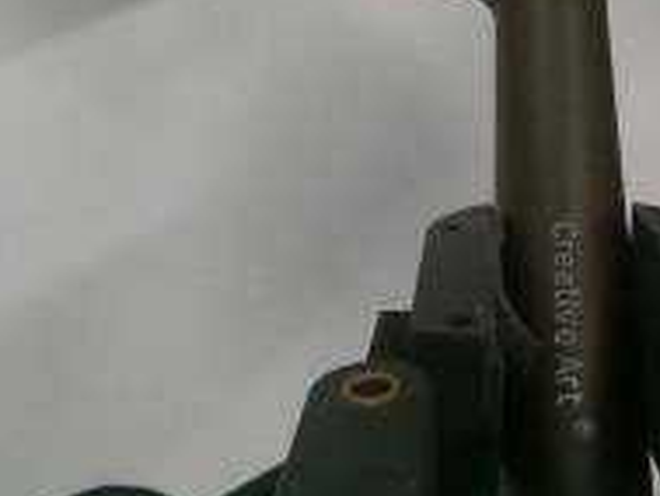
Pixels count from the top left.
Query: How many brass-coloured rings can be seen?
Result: Just one.
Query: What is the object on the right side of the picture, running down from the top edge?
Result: It's a dark brownish, smooth cylindrical object, like a tube or rod, with pale lettering on it.
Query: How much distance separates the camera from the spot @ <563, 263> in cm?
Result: 8.8 centimeters
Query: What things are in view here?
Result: A dark brown cylindrical object with writing on it, the dark gripper parts around it, and a plain pale grey-white surface behind.
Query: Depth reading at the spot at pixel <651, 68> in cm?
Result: 28.7 centimeters
